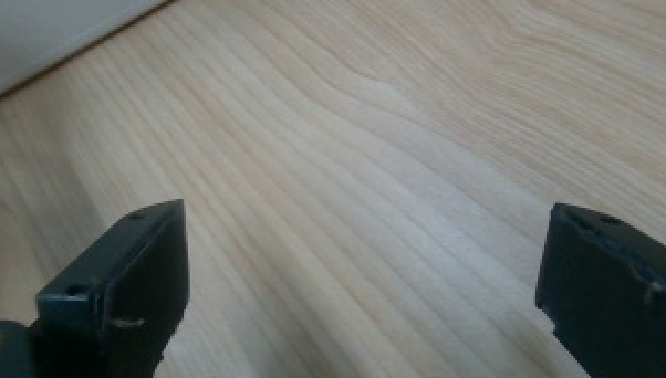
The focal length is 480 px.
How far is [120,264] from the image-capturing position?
68 millimetres

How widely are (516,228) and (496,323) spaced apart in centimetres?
2.7

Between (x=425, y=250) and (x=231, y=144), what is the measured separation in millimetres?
74

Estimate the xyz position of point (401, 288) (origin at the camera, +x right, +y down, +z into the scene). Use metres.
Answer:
(0.018, 0.026, 0.124)

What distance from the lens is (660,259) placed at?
0.071m

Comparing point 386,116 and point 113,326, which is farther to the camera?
point 386,116

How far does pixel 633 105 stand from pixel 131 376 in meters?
0.151

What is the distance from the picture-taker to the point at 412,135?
152 millimetres

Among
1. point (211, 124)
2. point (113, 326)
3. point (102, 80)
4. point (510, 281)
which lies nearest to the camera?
point (113, 326)

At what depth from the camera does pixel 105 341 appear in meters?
0.062

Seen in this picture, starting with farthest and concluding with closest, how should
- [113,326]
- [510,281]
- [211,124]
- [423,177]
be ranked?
[211,124] > [423,177] > [510,281] > [113,326]

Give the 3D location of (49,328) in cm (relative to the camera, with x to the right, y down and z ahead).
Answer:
(-3.7, 1.8, 6.1)

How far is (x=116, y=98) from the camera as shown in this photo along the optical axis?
18.5cm

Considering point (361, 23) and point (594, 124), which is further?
point (361, 23)

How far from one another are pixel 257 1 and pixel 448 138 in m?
0.109

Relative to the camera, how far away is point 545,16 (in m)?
0.173

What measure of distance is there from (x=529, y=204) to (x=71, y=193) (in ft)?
0.476

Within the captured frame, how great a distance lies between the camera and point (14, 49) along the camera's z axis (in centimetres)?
18.8

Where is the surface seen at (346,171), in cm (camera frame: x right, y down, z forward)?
(0.4, -0.5, 14.8)

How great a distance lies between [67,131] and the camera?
0.584 ft

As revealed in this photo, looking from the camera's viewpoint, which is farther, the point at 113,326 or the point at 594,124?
the point at 594,124

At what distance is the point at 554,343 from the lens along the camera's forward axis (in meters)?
0.111
